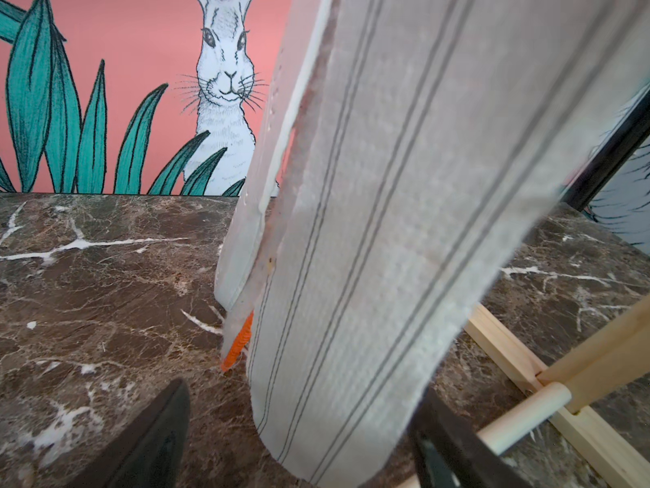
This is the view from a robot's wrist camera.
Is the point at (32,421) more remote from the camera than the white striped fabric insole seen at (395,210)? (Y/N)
Y.
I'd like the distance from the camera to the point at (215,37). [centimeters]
The point at (215,37) sits about 27.7 cm away.
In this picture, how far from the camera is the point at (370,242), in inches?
The camera is 2.5 in from the point at (370,242).
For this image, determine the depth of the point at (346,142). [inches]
Approximately 2.5 in.
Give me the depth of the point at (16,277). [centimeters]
I'd estimate 20.2 cm.
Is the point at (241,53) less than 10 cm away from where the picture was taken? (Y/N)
N.
